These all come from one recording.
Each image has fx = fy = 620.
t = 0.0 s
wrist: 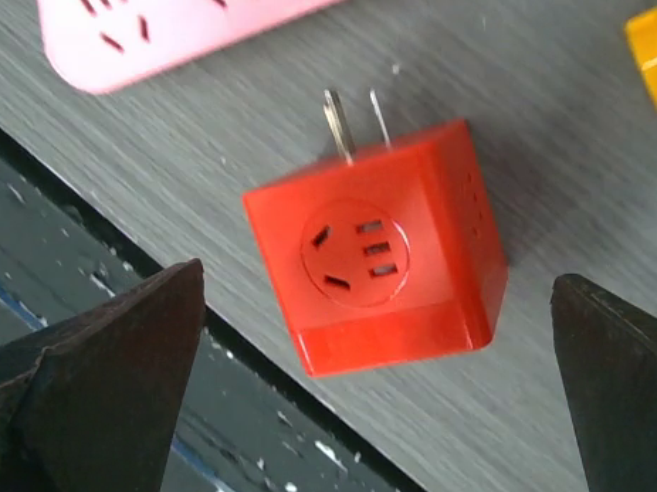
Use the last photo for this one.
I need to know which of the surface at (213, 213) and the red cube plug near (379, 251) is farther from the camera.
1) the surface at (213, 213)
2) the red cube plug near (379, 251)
1
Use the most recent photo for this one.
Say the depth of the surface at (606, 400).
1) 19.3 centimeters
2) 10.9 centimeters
2
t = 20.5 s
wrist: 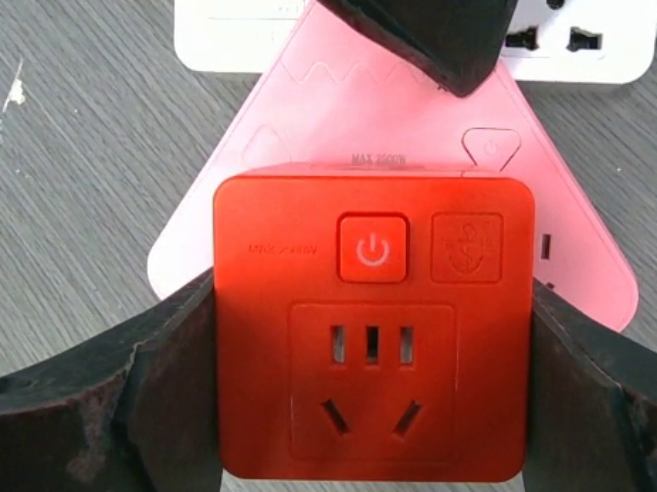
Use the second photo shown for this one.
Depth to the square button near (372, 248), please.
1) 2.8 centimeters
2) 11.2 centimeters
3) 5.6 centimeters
2
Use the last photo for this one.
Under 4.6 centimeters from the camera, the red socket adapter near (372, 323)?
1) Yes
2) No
2
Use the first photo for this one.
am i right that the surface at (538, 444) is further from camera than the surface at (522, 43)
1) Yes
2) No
1
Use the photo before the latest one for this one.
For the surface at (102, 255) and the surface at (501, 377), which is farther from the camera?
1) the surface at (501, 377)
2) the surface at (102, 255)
2
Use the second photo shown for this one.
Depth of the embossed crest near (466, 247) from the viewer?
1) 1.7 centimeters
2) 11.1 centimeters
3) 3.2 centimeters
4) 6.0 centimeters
2
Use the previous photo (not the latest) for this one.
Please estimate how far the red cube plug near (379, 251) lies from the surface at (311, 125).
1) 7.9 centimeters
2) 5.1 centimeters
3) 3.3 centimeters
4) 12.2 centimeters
1
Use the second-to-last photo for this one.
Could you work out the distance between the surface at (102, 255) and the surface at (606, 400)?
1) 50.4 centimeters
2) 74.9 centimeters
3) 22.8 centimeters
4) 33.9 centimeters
3
